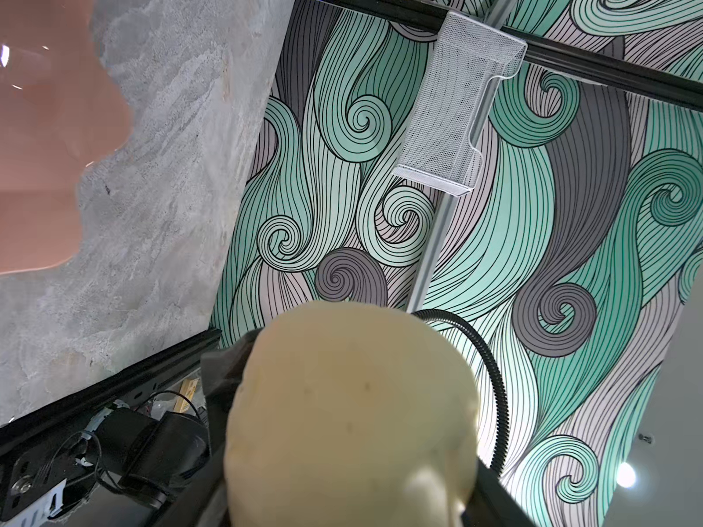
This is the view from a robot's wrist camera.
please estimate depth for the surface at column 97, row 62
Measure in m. approximately 0.198 meters
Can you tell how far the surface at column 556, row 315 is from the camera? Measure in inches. approximately 26.2 inches
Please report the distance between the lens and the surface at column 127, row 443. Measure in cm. approximately 32.9 centimeters
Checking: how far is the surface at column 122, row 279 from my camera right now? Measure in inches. approximately 13.5 inches
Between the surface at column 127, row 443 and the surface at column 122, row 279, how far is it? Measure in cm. approximately 18.0 centimeters
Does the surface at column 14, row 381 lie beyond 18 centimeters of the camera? yes
